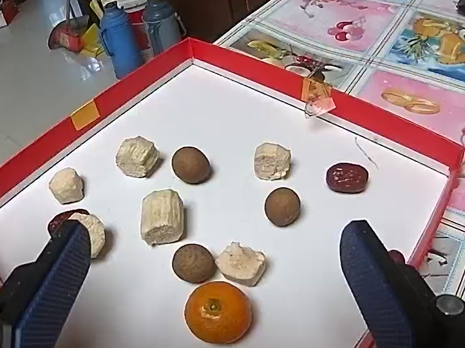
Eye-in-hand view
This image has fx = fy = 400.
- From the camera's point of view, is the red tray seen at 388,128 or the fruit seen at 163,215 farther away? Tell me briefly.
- The red tray is further.
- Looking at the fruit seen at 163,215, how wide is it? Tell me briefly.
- My estimate is 26 mm.
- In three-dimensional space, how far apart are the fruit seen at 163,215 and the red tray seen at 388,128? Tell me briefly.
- About 164 mm.
